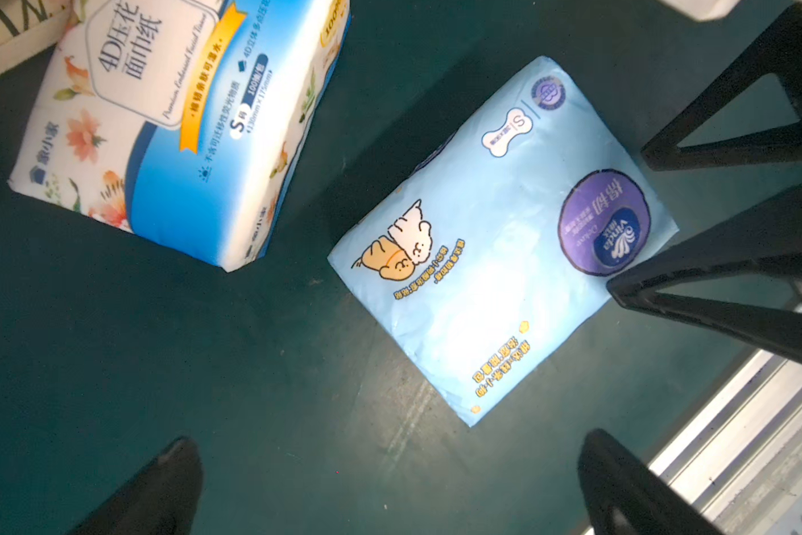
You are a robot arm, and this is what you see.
- What's the distance between the gripper's fingertips and the pale blue pack? No need to be exact.
- Around 9 cm
